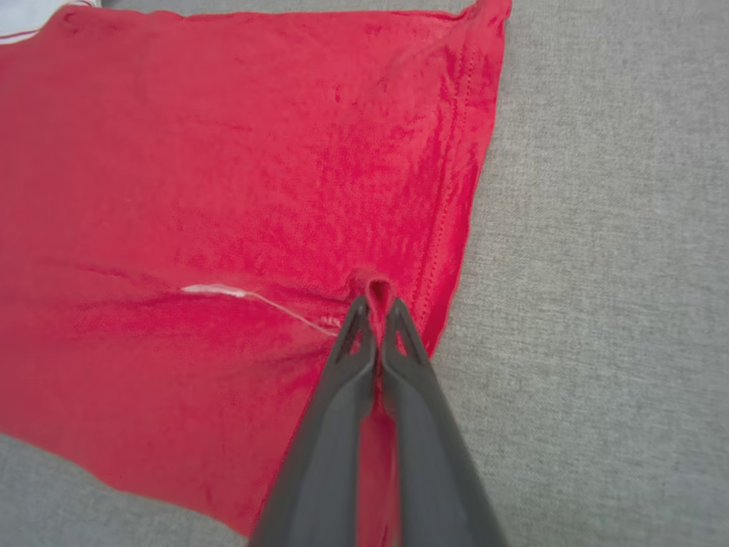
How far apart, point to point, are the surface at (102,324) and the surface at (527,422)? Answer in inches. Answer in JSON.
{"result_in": 7}

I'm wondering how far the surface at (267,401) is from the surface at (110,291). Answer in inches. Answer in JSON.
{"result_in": 3}

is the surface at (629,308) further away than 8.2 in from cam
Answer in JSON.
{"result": false}

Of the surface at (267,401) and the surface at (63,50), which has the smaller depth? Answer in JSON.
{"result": "surface at (267,401)"}

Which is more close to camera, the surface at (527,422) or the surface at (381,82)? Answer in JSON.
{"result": "surface at (527,422)"}

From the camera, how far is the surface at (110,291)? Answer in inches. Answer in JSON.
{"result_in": 6}

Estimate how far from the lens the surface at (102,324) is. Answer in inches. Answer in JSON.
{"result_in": 6}

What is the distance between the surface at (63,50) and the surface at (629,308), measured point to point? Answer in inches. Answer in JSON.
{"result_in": 13}

